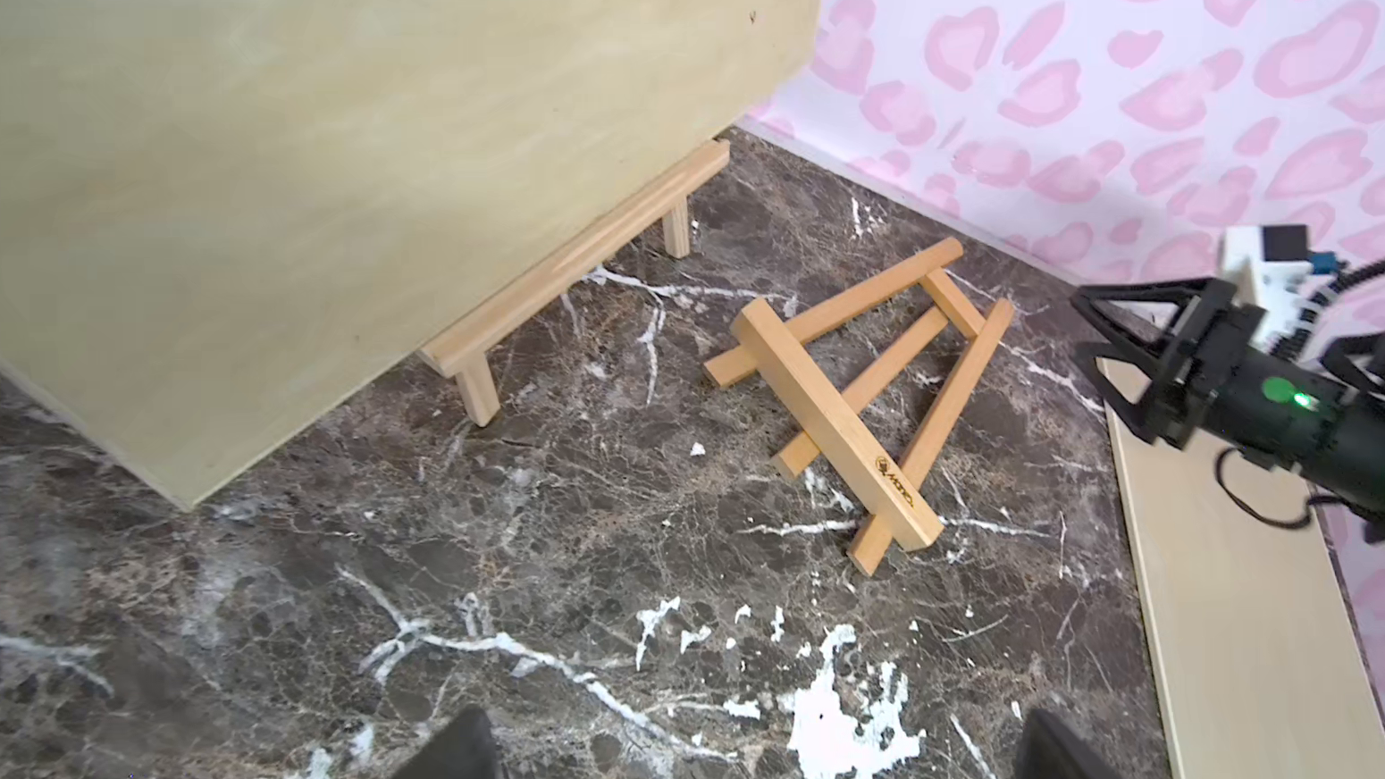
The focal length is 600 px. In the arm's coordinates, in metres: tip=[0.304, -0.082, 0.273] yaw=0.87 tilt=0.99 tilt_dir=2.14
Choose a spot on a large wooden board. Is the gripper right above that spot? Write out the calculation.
Large wooden board: at (287, 94)
Going straight down, the gripper lands at: (547, 720)
Gap right in the picture ≈ -0.122 m
Gap up in the picture ≈ 0.165 m
Picture right, in the arm's axes = (cos(yaw), sin(yaw)) = (cos(0.87), sin(0.87)) = (0.645, 0.764)
Picture up, in the arm's axes = (-sin(yaw), cos(yaw)) = (-0.764, 0.645)
Move = gap right × picture right + gap up × picture up = -0.122 × (0.645, 0.764) + 0.165 × (-0.764, 0.645) = (-0.205, 0.013) m
Goal = tip + move = (0.304, -0.082) + (-0.205, 0.013) = (0.099, -0.069) m
Distance to move = √((-0.205)² + 0.013²) = 0.205 m
Lined up (within 0.02 m)? 0.205 ≥ 0.02, so no
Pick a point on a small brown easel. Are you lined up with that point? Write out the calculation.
Small brown easel: at (889, 484)
Going straight down, the gripper lands at: (547, 720)
Gap right in the picture ≈ 0.192 m
Gap up in the picture ≈ 0.128 m
Picture right, in the arm's axes = (cos(yaw), sin(yaw)) = (cos(0.87), sin(0.87)) = (0.645, 0.764)
Picture up, in the arm's axes = (-sin(yaw), cos(yaw)) = (-0.764, 0.645)
Move = gap right × picture right + gap up × picture up = 0.192 × (0.645, 0.764) + 0.128 × (-0.764, 0.645) = (0.026, 0.229) m
Goal = tip + move = (0.304, -0.082) + (0.026, 0.229) = (0.330, 0.147) m
Distance to move = √(0.026² + 0.229²) = 0.230 m
Lined up (within 0.02 m)? 0.230 ≥ 0.02, so no
